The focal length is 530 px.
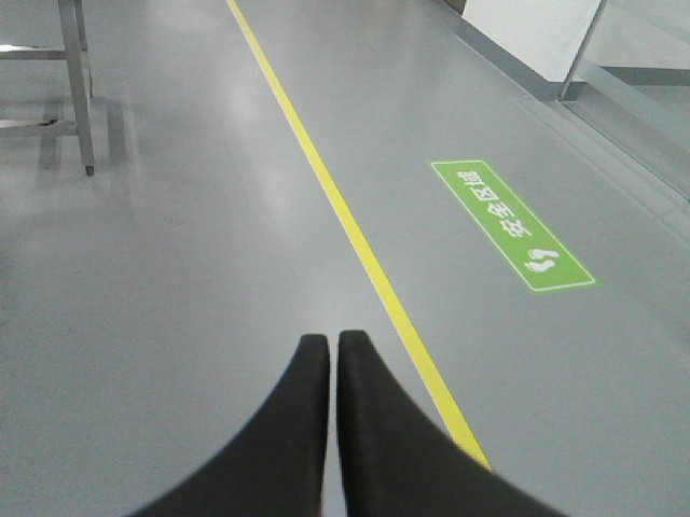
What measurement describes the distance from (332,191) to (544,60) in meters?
1.706

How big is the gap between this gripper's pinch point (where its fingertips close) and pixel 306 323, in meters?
1.334

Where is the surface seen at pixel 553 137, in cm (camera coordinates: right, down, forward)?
(109.9, -47.9, 263.0)

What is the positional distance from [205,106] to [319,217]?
0.849m

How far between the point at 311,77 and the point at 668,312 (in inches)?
73.39

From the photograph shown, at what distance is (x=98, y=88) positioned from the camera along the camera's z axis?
2.250 meters

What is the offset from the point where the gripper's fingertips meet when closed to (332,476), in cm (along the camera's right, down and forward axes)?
(0.4, 47.5, 99.1)

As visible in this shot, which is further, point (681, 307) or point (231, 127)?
point (231, 127)

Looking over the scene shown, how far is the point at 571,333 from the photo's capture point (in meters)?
1.576

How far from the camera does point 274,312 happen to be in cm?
144.5

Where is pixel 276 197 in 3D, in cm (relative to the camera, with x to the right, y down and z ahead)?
(-19.0, -12.9, 186.2)

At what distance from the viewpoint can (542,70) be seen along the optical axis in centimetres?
292.6

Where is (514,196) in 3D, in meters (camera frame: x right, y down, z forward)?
(0.736, -0.151, 2.130)

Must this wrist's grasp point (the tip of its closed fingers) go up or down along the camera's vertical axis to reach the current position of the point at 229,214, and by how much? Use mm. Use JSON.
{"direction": "up", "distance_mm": 94}

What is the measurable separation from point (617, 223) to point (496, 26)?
165.6 cm

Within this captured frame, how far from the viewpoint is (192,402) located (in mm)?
1202

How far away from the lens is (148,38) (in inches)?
107.71

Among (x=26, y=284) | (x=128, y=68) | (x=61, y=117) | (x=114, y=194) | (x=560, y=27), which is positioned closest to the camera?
(x=26, y=284)

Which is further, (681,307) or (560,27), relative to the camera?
(560,27)

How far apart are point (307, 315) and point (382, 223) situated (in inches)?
20.54

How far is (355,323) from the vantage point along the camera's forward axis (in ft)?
4.798

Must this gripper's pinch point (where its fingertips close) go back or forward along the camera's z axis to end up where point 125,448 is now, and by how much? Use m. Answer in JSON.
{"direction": "forward", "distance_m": 0.978}

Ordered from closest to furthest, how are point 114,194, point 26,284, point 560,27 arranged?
point 26,284 < point 114,194 < point 560,27

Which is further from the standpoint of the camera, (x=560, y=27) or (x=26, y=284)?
(x=560, y=27)

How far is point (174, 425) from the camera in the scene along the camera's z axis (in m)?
1.150

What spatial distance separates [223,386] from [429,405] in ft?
1.627

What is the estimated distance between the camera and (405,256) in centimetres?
172.3
